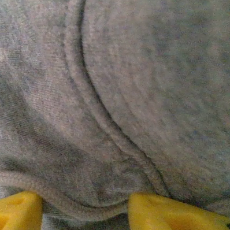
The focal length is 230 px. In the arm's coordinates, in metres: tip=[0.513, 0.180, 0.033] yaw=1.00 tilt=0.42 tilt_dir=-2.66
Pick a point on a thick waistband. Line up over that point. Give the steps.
Thick waistband: pixel (74, 48)
Spot straight below the gripper: (91, 193)
Error right in the picture: about -0.007 m
Error up in the picture: about 0.061 m
Picture right, in the arm's axes = (cos(yaw), sin(yaw)) = (cos(1.00), sin(1.00)) = (0.540, 0.841)
Picture up, in the arm's axes = (-sin(yaw), cos(yaw)) = (-0.841, 0.540)
Move = error right * picture right + error up * picture up = -0.007 * (0.540, 0.841) + 0.061 * (-0.841, 0.540) = (-0.055, 0.027) m
Goal = tip + move = (0.513, 0.180) + (-0.055, 0.027) = (0.458, 0.207) m
Length of the move = sqrt((-0.055)^2 + 0.027^2) = 0.061 m
Lined up before moving (within 0.02 m)? 0.061 >= 0.02, so no
